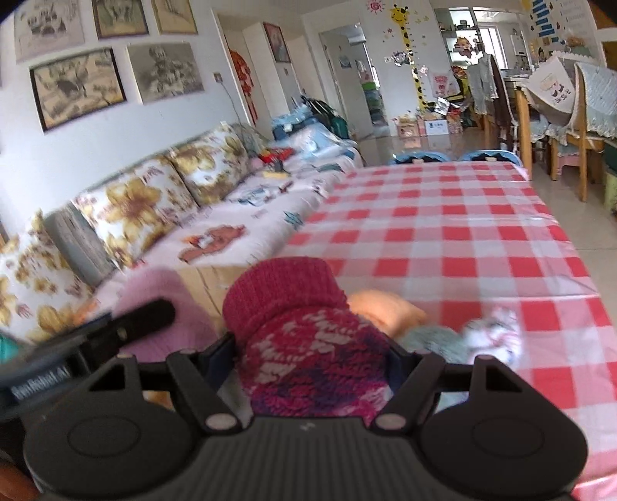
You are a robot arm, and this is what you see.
greater camera distance (pixel (416, 79), the red-checked table at pixel (463, 231))	pixel (416, 79)
greater camera distance (pixel (327, 123), pixel (336, 47))	pixel (336, 47)
greater camera distance (pixel (341, 80), pixel (390, 246))	pixel (341, 80)
greater camera distance (pixel (86, 286), pixel (332, 72))	pixel (332, 72)
the red-checked table at pixel (463, 231) to pixel (327, 123) straight line	1.6 m
pixel (341, 80)–pixel (332, 72) distance	0.2 m
